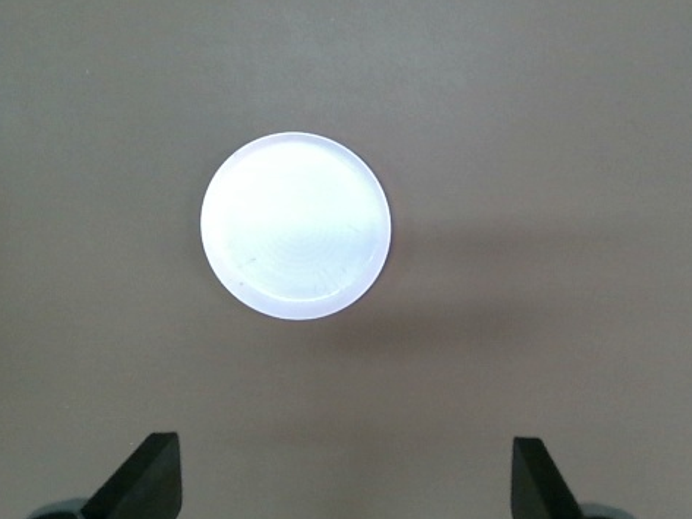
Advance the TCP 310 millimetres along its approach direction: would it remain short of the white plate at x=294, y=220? yes
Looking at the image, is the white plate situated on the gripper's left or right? left
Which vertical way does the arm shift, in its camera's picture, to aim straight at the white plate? up
